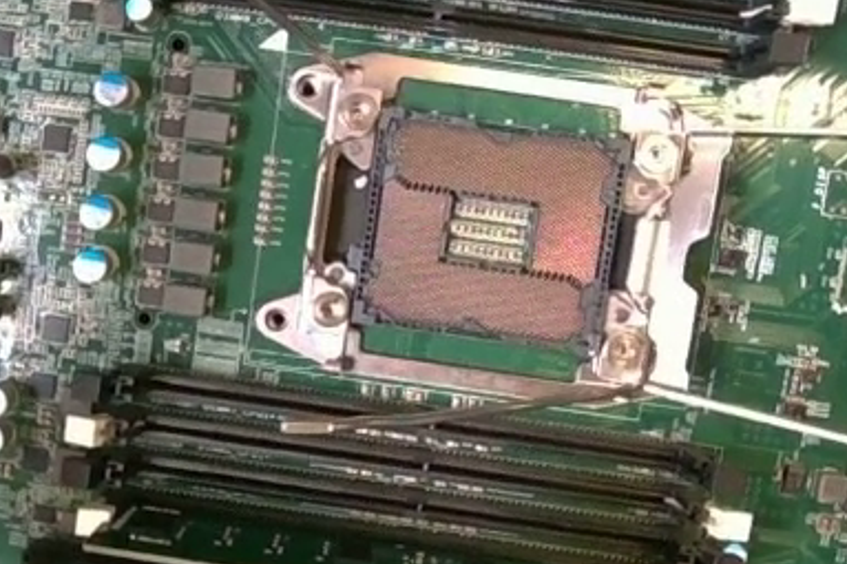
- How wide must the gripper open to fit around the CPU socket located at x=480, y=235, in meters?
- 0.086 meters.
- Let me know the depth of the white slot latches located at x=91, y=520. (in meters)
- 0.198 meters.
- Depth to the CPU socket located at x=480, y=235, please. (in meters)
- 0.208 meters.
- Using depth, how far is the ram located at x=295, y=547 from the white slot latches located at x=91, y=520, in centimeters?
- 4.7 centimeters.
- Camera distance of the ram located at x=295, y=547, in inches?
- 7.9 inches.
